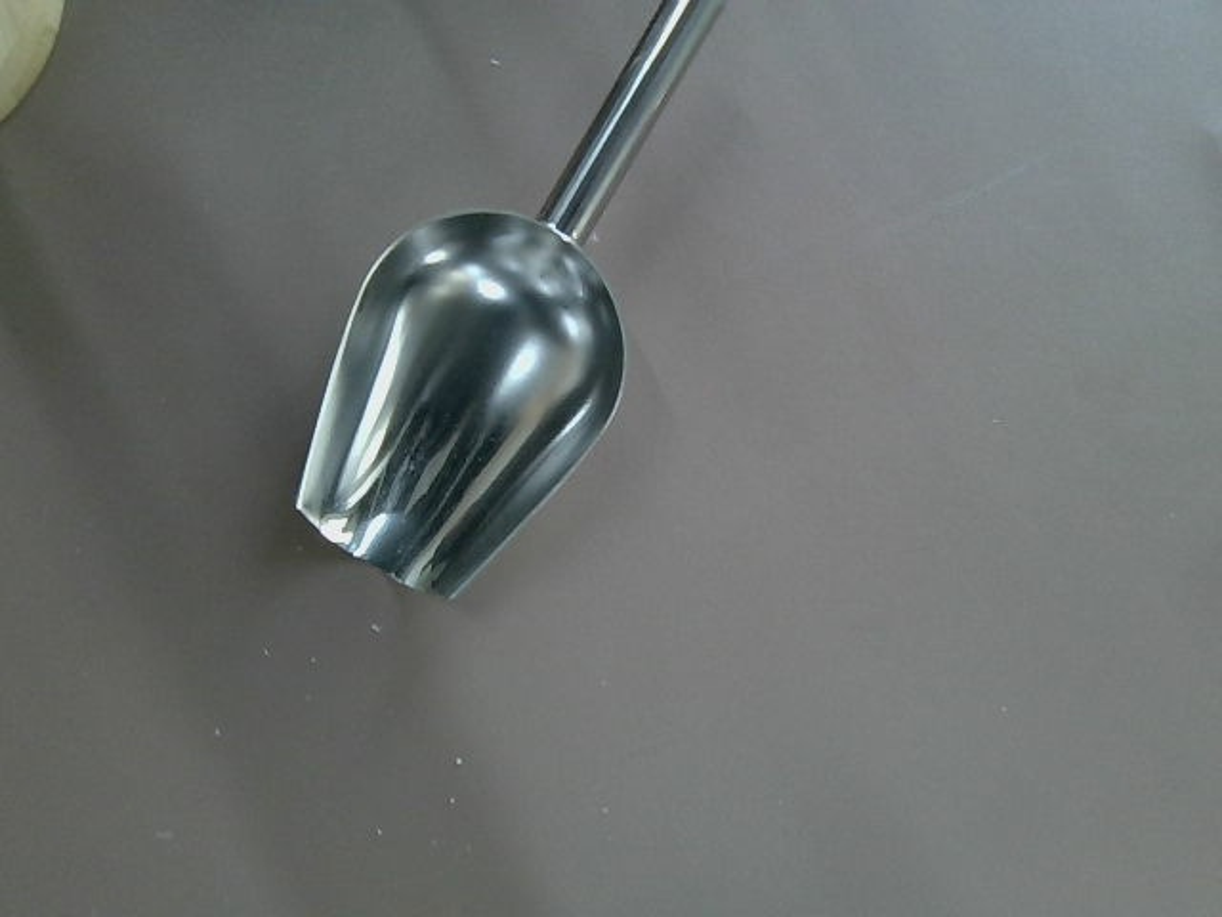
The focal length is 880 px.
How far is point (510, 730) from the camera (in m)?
0.352
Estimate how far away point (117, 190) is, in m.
0.340
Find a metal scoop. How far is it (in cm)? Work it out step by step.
Location: (478, 373)
Edge pixels: (402, 239), (614, 309)
Apparent span = sqrt((614 - 402)^2 + (309 - 239)^2) = 223 px
True span ≈ 7.6 cm
Depth = focal length * true span / apparent span = 880 * 7.6 / 223 = 30.0 cm
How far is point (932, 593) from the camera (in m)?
0.353
